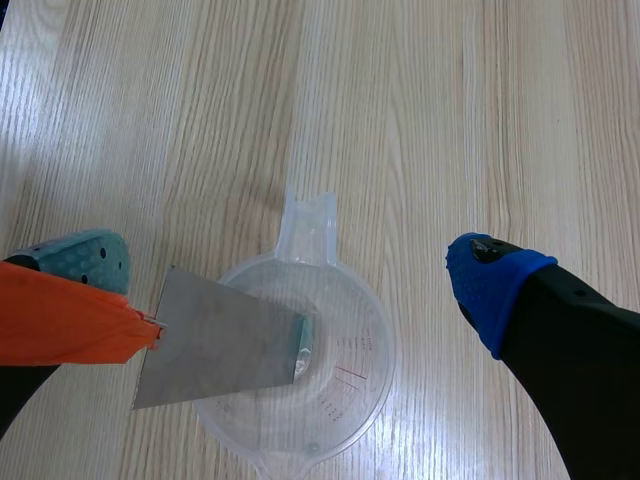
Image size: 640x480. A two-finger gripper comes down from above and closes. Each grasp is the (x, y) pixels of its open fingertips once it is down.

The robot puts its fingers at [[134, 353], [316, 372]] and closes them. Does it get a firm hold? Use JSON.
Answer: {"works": true}

